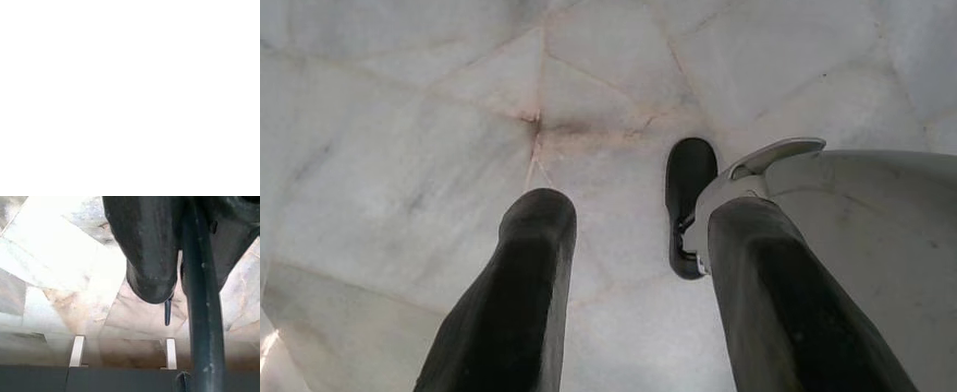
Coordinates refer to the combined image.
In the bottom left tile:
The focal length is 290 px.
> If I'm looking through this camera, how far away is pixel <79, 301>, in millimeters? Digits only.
1185
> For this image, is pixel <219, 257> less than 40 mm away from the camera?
no
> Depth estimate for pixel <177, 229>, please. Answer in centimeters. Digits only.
6.9
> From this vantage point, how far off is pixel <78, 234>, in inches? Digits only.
38.1
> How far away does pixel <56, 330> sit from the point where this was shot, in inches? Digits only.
51.8
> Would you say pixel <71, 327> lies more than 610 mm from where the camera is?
yes
